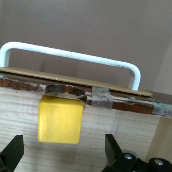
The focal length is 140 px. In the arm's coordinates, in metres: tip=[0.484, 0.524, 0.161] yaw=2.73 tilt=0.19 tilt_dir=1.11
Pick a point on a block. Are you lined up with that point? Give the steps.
Block: at (60, 119)
Spot straight below the gripper: (64, 136)
Gap right in the image: about -0.004 m
Gap up in the image: about 0.027 m
Image right, in the arm's axes = (cos(yaw), sin(yaw)) = (cos(2.73), sin(2.73)) = (-0.916, 0.400)
Image up, in the arm's axes = (-sin(yaw), cos(yaw)) = (-0.400, -0.916)
Move = gap right * image right + gap up * image up = -0.004 * (-0.916, 0.400) + 0.027 * (-0.400, -0.916) = (-0.007, -0.026) m
New position = tip + move = (0.484, 0.524) + (-0.007, -0.026) = (0.477, 0.498) m
Length of the move = sqrt((-0.007)^2 + (-0.026)^2) = 0.027 m
Lined up (within 0.02 m)? 0.027 >= 0.02, so no
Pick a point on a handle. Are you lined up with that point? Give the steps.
Handle: at (69, 55)
Spot straight below the gripper: (64, 136)
Gap right in the image: about 0.008 m
Gap up in the image: about 0.093 m
Image right, in the arm's axes = (cos(yaw), sin(yaw)) = (cos(2.73), sin(2.73)) = (-0.916, 0.400)
Image up, in the arm's axes = (-sin(yaw), cos(yaw)) = (-0.400, -0.916)
Move = gap right * image right + gap up * image up = 0.008 * (-0.916, 0.400) + 0.093 * (-0.400, -0.916) = (-0.045, -0.082) m
New position = tip + move = (0.484, 0.524) + (-0.045, -0.082) = (0.439, 0.442) m
Length of the move = sqrt((-0.045)^2 + (-0.082)^2) = 0.094 m
Lined up (within 0.02 m)? 0.094 >= 0.02, so no
